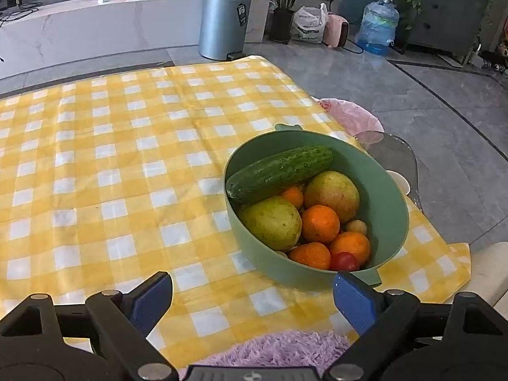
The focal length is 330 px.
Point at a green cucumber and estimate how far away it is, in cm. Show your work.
Pixel: (268, 176)
Endpoints: (272, 155), (286, 188)
Size in the image = √((286 - 272)² + (188 - 155)²) = 36 px
Real size ≈ 3.6 cm
Distance = focal length · real size / size in the image = 330 · 3.6 / 36 = 33.0 cm
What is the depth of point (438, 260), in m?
0.376
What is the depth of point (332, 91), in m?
1.582
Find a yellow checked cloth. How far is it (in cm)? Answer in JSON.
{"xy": [69, 192], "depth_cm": 36.6}
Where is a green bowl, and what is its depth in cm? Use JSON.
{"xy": [385, 212], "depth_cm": 34.8}
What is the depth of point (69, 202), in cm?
35.6
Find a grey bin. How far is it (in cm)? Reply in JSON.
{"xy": [227, 2], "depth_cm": 137.1}
